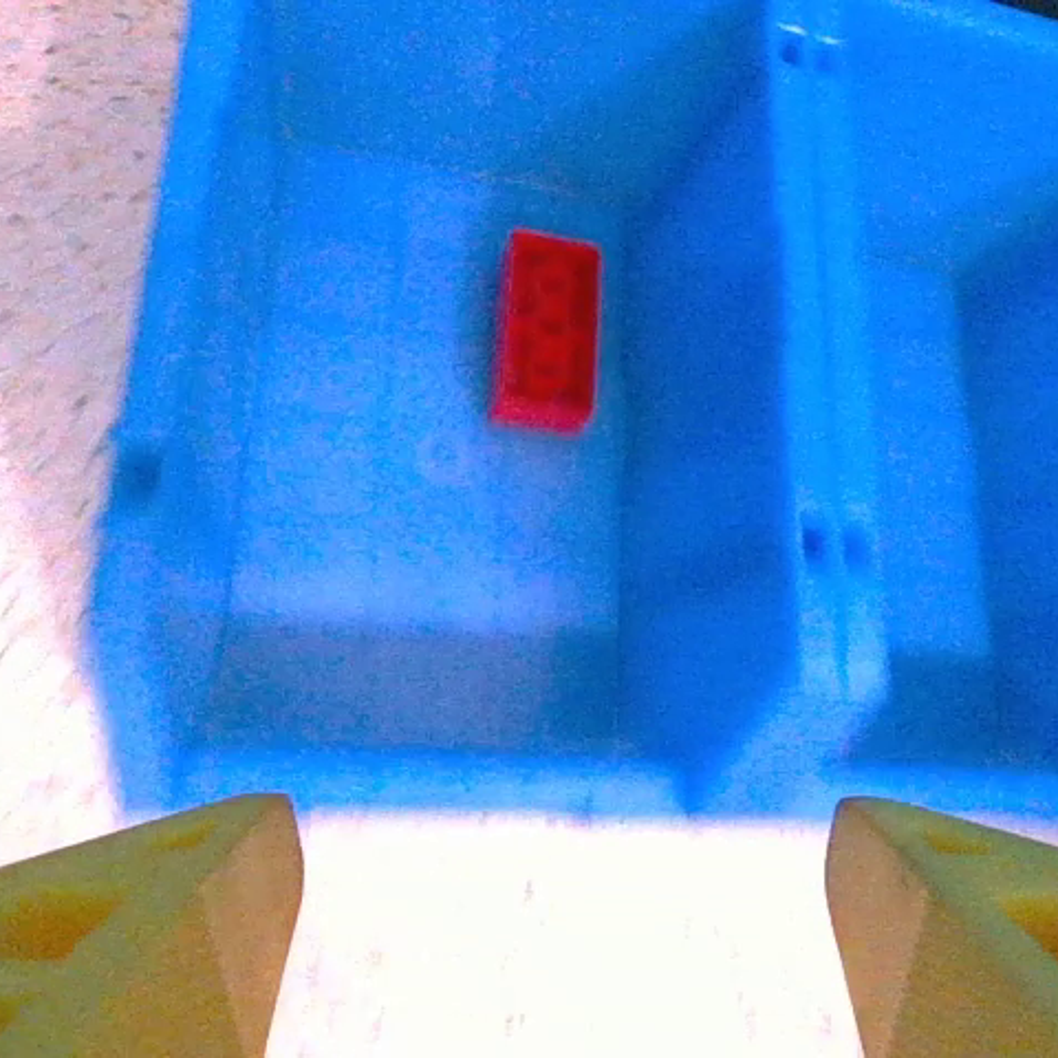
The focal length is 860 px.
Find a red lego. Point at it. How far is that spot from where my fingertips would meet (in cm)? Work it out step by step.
Where the fingertips would meet: at (560, 843), depth ≈ 9.3 cm
Red lego: at (545, 351), depth ≈ 28.5 cm
Ahead = object depth − fingertip depth = 28.5 − 9.3 = 19.2 cm
Right of the fingertips ≈ -0.2 cm
Down from the fingertips ≈ -9.3 cm
Straight-line distance = √(ahead² + right² + down²) = √(19.2² + (-0.2)² + (-9.3)²) = 21.3 cm
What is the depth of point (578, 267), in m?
0.295
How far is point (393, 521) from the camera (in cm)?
28.0
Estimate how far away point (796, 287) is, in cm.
20.9
